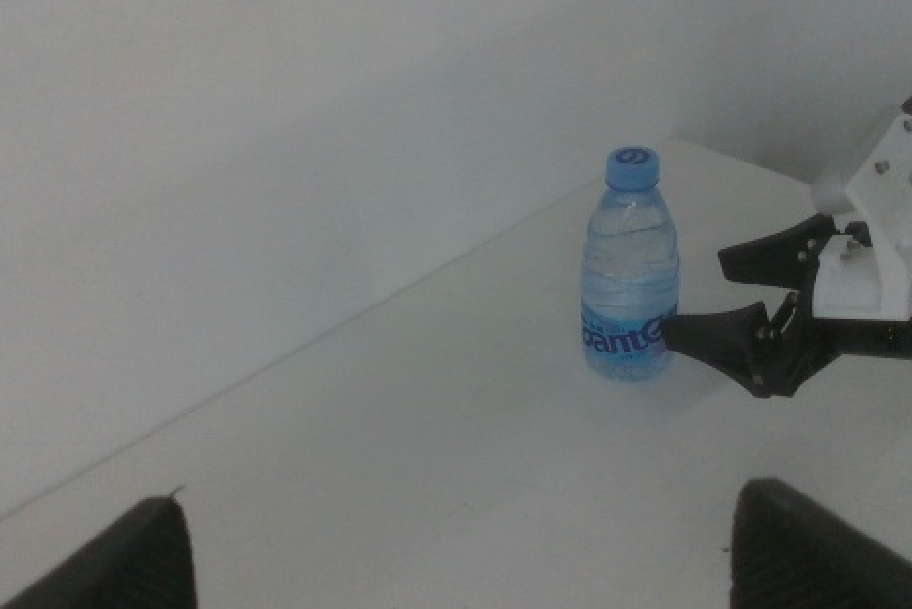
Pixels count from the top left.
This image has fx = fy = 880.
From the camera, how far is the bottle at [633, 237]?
Its depth is about 54.3 cm.
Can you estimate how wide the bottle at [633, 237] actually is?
About 5.9 cm, judging by the image.
